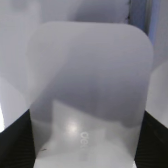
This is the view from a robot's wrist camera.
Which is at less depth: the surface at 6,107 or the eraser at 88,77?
The closer one is the eraser at 88,77.
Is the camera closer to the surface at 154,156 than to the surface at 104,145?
yes
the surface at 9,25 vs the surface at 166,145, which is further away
It would be the surface at 9,25.
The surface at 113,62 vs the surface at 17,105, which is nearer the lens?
The surface at 113,62 sits closer.
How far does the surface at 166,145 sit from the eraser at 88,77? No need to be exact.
They're about 5 cm apart.
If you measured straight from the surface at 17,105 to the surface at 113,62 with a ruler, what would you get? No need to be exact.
About 10 cm, straight-line.
